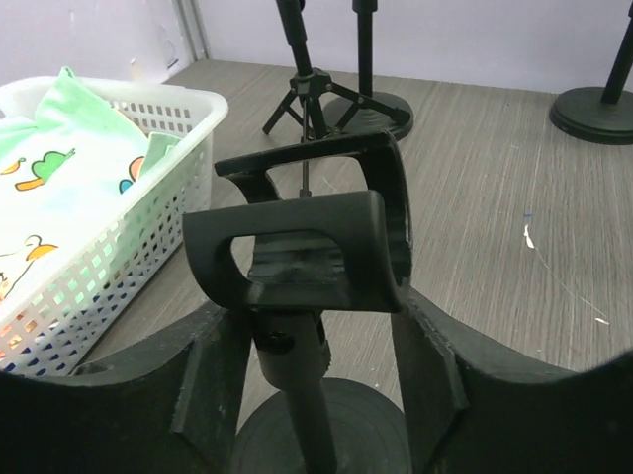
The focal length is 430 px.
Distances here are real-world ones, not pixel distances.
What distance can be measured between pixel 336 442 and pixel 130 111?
346 mm

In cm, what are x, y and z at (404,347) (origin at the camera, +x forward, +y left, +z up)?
(12.5, -2.6, -3.3)

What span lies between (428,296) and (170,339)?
0.257 m

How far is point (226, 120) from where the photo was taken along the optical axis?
1.835 ft

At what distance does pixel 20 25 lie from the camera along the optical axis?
513 millimetres

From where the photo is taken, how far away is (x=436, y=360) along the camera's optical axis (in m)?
0.088

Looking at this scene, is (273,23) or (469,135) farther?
(273,23)

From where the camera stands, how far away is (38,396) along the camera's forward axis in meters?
0.044

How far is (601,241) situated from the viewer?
342 mm

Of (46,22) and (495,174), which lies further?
(46,22)

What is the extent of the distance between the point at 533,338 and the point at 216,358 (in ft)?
0.836

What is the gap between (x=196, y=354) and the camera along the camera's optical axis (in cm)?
8.7

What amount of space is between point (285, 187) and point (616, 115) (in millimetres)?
366

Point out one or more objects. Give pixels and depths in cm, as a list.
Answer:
- C-shaped clip (301, 247): 10.2 cm

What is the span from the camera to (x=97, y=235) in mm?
252

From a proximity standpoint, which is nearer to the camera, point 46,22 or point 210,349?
point 210,349

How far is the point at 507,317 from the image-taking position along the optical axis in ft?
0.983

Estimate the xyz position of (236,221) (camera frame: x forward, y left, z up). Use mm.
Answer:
(91, 17, 3)
